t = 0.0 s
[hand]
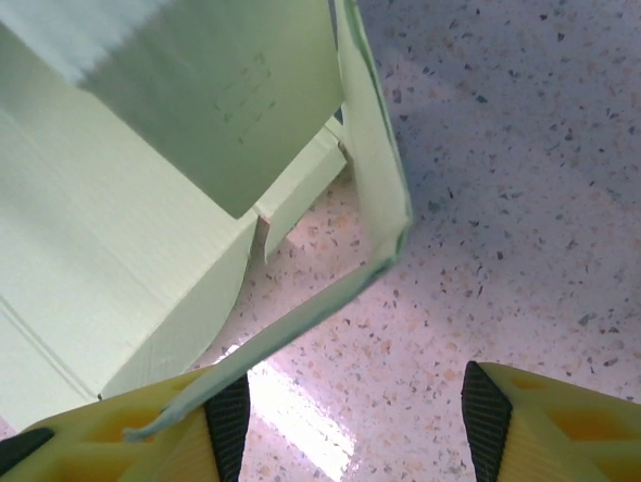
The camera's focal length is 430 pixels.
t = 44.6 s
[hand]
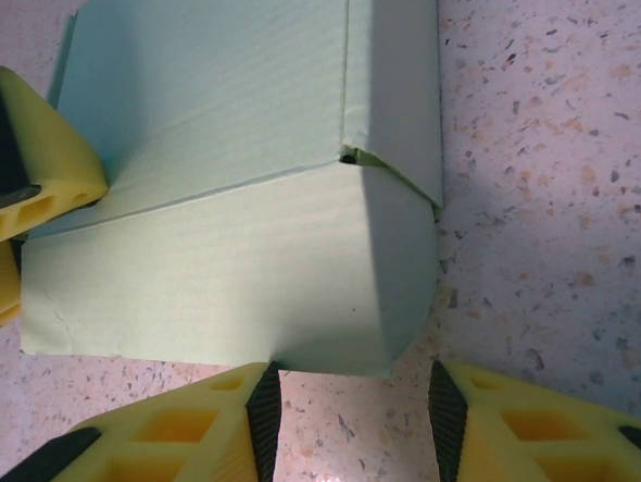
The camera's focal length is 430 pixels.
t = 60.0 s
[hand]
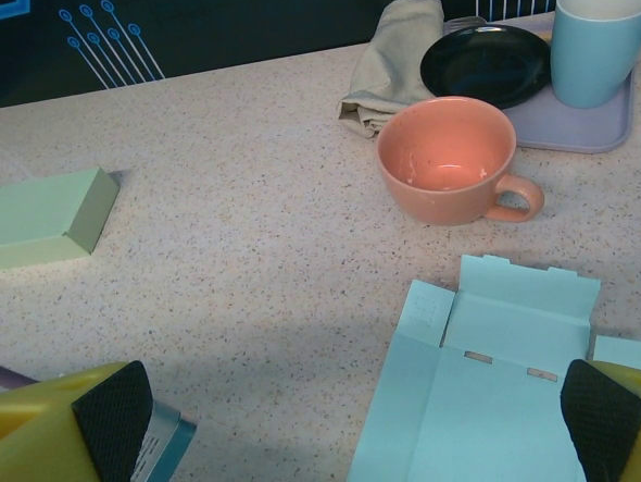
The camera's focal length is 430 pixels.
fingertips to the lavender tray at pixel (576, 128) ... 0.43 meters.
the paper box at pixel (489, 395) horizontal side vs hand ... Right.
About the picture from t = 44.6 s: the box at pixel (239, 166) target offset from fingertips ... Left: 0.03 meters, up: 0.04 meters, forward: 0.02 meters.
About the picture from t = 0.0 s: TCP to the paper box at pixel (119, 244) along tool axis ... 0.08 meters.
